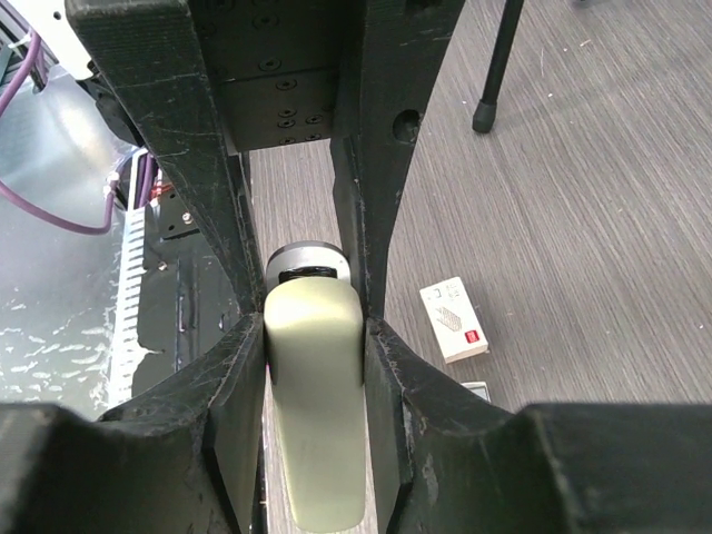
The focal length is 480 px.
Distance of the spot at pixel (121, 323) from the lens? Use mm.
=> 433 mm
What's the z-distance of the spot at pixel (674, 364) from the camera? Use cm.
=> 31.1 cm
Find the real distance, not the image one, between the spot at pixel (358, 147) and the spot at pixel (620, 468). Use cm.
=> 10.6 cm
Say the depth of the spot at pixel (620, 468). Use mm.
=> 33 mm
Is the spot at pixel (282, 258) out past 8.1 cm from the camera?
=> Yes
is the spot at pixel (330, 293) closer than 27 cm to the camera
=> Yes
